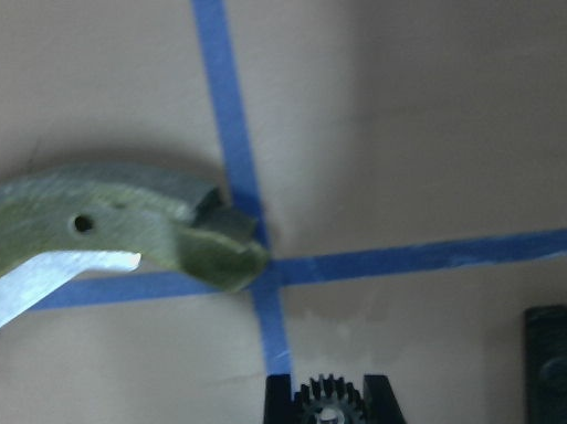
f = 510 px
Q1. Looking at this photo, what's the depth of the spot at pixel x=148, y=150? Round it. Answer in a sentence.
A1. The spot at pixel x=148, y=150 appears at a camera distance of 7 in.

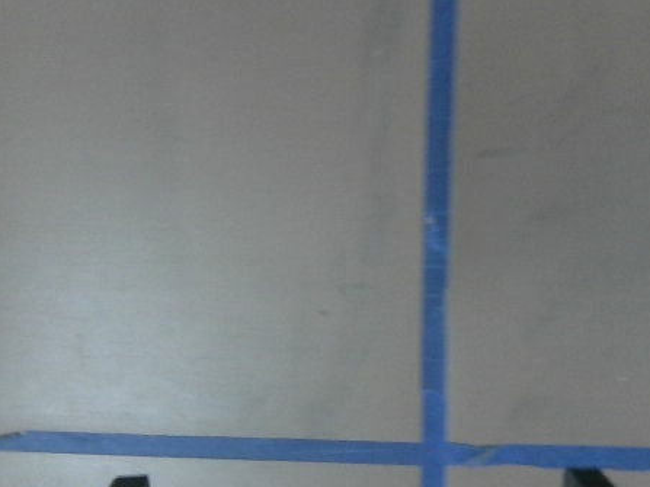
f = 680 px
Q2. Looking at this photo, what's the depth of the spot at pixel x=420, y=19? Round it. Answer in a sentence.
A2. The spot at pixel x=420, y=19 appears at a camera distance of 10 in.

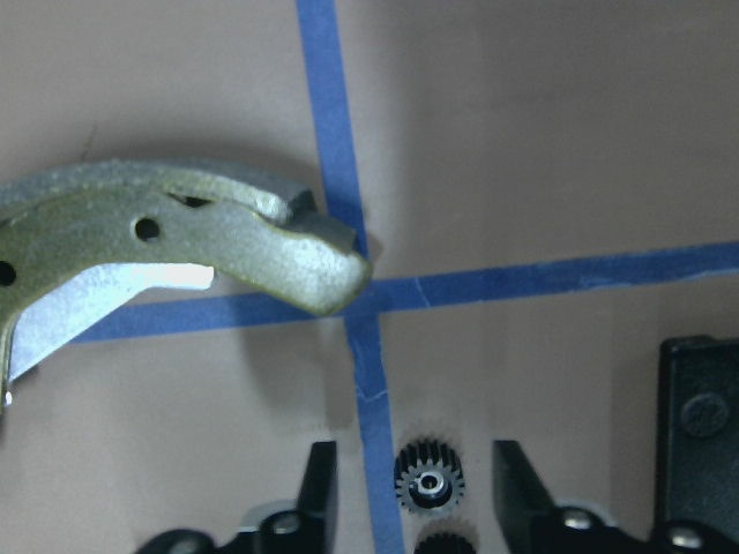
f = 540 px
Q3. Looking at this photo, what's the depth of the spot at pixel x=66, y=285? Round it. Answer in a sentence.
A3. The spot at pixel x=66, y=285 appears at a camera distance of 6 in.

